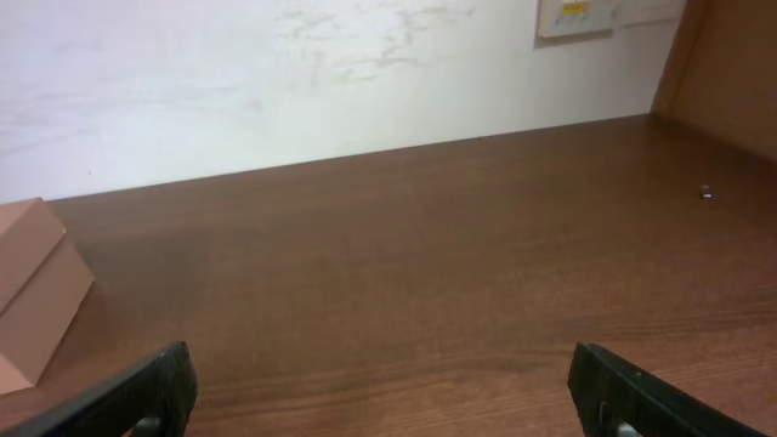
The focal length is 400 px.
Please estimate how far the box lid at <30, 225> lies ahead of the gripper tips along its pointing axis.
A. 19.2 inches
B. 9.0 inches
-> B.
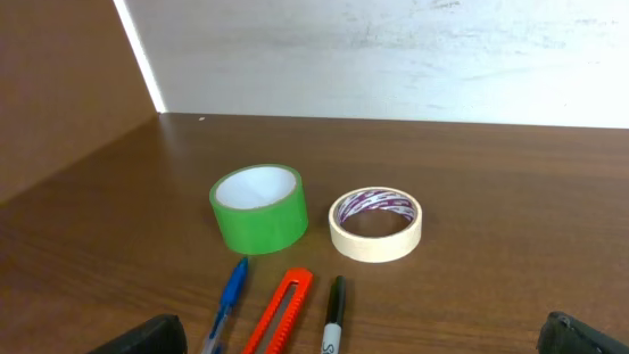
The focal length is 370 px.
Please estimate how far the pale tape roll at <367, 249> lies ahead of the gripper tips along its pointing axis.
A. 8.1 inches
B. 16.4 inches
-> A.
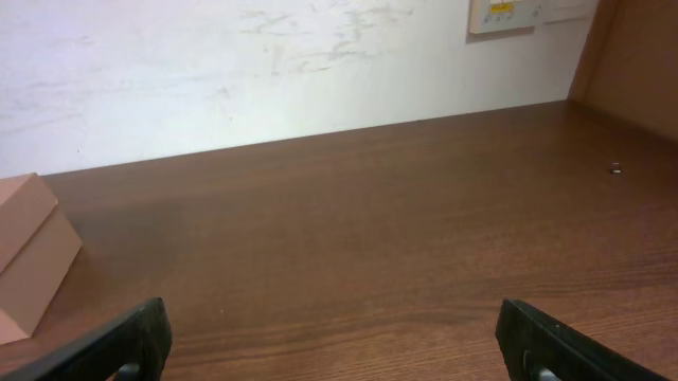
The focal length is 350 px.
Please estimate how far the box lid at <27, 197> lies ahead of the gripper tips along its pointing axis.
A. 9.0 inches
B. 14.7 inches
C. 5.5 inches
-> A.
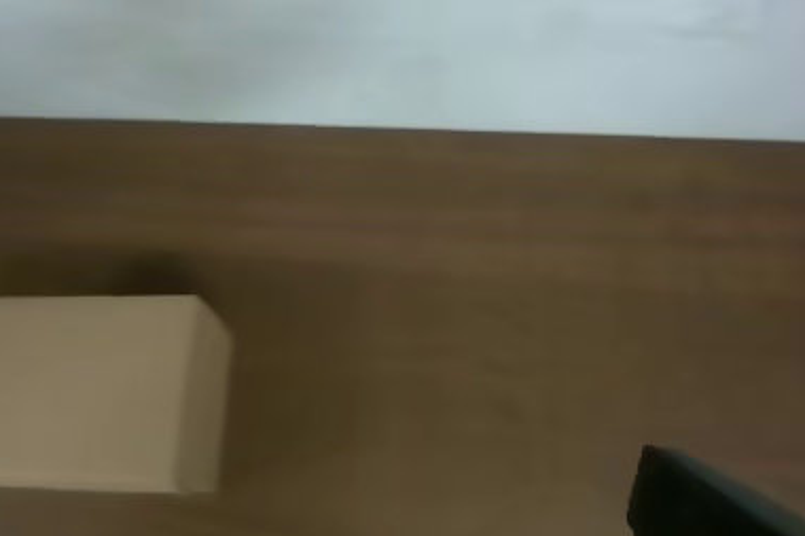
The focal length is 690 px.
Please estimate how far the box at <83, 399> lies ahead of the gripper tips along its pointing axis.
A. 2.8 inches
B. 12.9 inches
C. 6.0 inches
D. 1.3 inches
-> B.
